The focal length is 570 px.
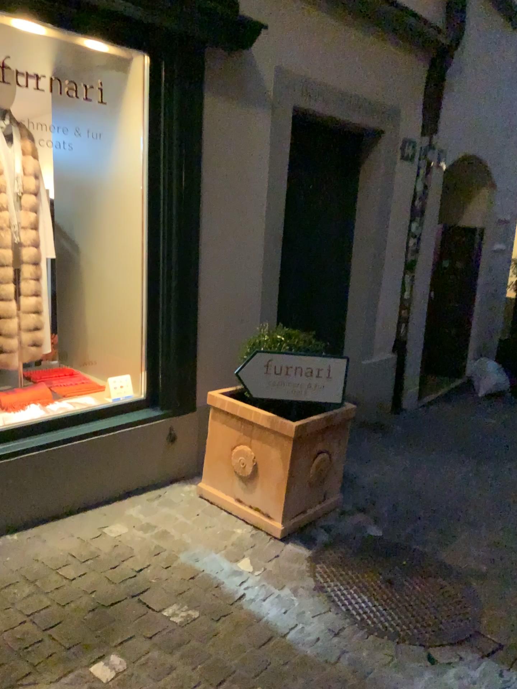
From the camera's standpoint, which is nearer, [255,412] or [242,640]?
[242,640]

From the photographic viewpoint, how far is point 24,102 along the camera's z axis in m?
2.74

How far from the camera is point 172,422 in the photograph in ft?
10.2

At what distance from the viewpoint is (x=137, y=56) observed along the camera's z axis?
9.06ft

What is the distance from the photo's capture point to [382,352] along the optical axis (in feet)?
15.6

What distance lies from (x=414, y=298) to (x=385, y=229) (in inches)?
28.5

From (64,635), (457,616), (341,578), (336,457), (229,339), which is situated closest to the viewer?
(64,635)

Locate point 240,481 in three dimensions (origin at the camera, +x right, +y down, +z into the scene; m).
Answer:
(-0.09, 0.71, 2.79)

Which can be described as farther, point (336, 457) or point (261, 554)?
point (336, 457)

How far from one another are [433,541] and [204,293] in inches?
68.5

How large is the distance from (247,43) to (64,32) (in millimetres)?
889

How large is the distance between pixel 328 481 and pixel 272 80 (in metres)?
2.23

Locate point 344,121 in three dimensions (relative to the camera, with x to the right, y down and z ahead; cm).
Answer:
(59, -147, 388)

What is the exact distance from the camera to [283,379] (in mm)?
2613

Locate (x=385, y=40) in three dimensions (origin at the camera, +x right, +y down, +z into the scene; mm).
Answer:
(881, -2049, 3949)

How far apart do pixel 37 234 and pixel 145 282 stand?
595 mm

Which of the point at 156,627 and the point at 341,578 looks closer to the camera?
the point at 156,627

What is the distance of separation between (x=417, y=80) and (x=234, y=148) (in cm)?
212

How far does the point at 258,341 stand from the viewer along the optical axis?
2832mm

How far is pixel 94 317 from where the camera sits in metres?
3.51

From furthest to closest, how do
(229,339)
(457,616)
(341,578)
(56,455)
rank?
(229,339), (56,455), (341,578), (457,616)

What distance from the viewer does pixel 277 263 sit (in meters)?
3.69

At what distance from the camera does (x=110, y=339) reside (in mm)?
3637
